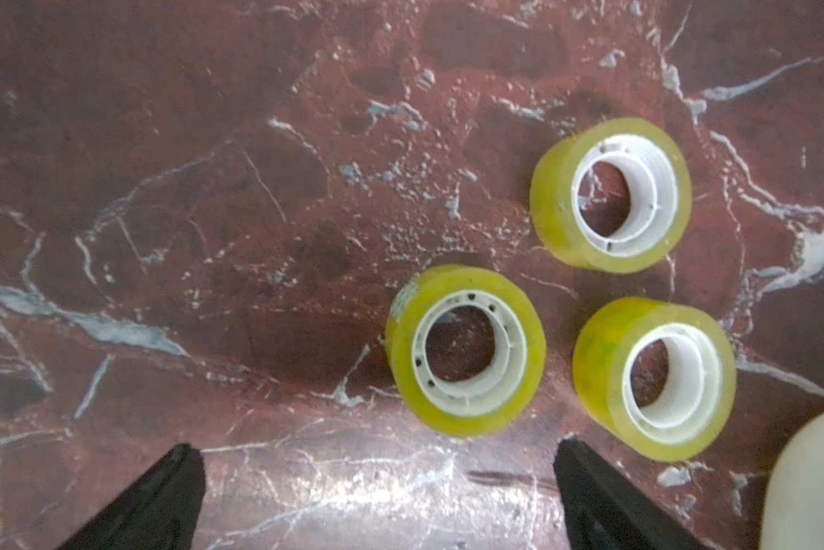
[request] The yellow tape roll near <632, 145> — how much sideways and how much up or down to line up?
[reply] In the wrist camera view, aligning the jaws with the yellow tape roll near <632, 145> takes a move of 8.2cm to the right and 6.1cm up.
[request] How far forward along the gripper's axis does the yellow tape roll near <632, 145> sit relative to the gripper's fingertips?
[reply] The yellow tape roll near <632, 145> lies ahead of the gripper tips, along the gripper axis, by 5.8cm.
